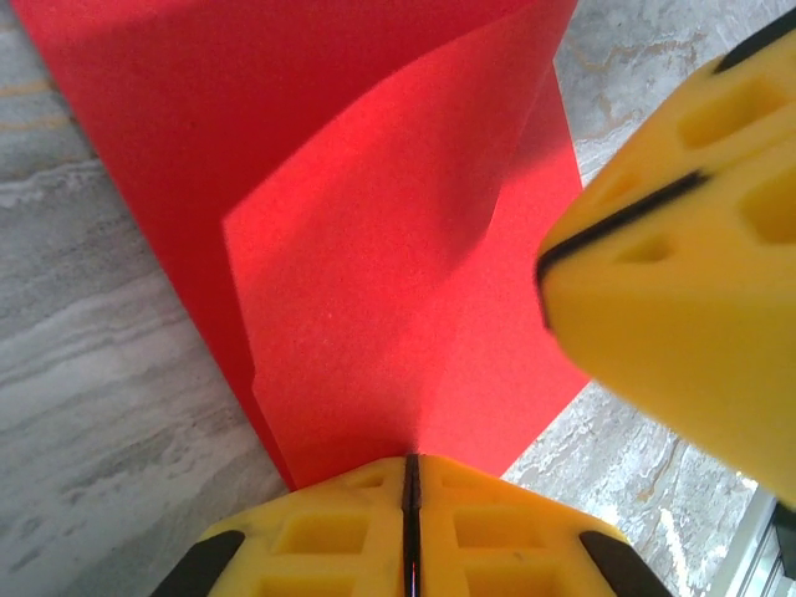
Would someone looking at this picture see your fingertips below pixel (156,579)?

no

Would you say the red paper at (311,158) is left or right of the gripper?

left

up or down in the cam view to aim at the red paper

up

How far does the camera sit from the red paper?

around 7.7 cm

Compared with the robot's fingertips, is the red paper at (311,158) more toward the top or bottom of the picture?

top

